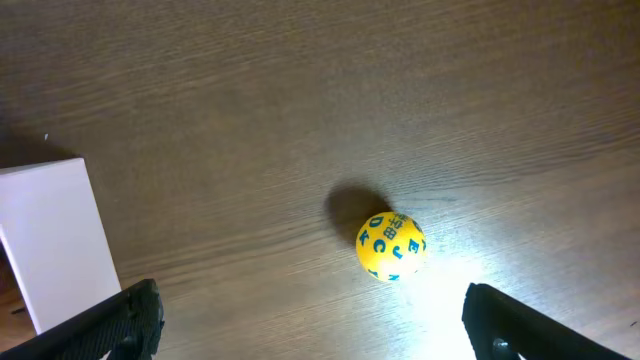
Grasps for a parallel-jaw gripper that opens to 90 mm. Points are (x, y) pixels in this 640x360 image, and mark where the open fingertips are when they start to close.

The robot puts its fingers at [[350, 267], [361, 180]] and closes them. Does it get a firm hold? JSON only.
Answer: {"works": false, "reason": "slips"}

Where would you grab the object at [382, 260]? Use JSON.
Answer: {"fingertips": [[354, 271], [420, 213]]}

